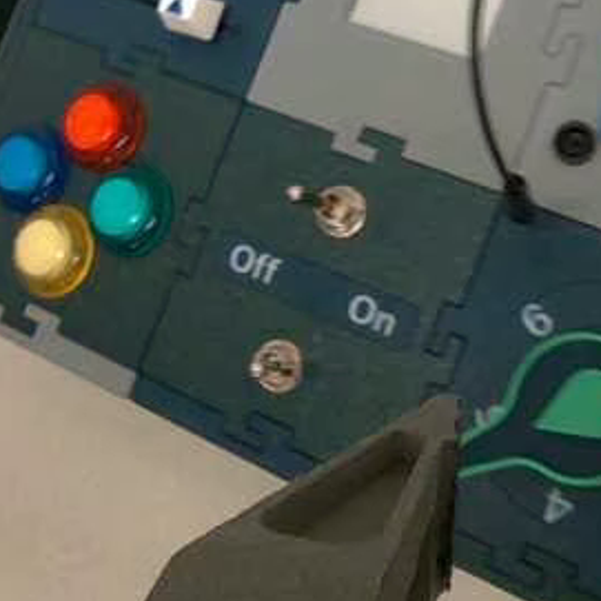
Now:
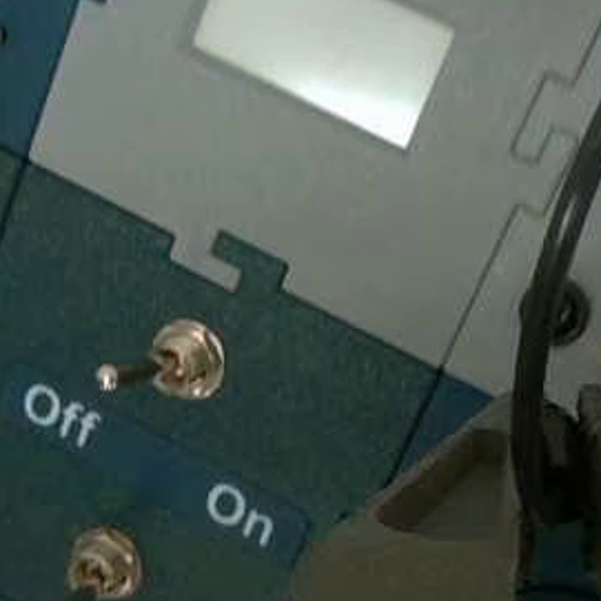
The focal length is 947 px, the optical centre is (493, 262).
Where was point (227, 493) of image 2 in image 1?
[363, 301]
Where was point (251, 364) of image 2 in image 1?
[381, 210]
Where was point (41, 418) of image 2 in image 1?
[241, 268]
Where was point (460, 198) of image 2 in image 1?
[512, 84]
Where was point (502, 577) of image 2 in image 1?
on the gripper
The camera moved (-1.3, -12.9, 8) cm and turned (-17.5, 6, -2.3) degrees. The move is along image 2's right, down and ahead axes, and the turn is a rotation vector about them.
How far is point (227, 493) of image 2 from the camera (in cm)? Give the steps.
Same point in image 1: (363, 301)
Lens distortion: small
Without the rotation = (363, 301) rotated by (17.5, -6, 2.3) degrees = (257, -5)
Disparity in y = -5 − 493 = -498 px
Pixels from centre = -5 − 262 = -267 px
Depth = (focal length × move down − pixels from centre × move ahead) / disparity = (947 × (-12.9) − (-267) × 8) / (-498) = (-12216.3 − (-2136)) / (-498) = -10080.3 / (-498) = 20.2 cm
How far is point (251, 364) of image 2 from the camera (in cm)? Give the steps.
Same point in image 1: (381, 210)
Lens distortion: small
Without the rotation = (381, 210) rotated by (17.5, -6, 2.3) degrees = (275, -106)
Disparity in y = -106 − 364 = -470 px
Pixels from centre = -106 − 262 = -368 px
Depth = (focal length × move down − pixels from centre × move ahead) / disparity = (947 × (-12.9) − (-368) × 8) / (-470) = (-12216.3 − (-2944)) / (-470) = -9272.3 / (-470) = 19.7 cm
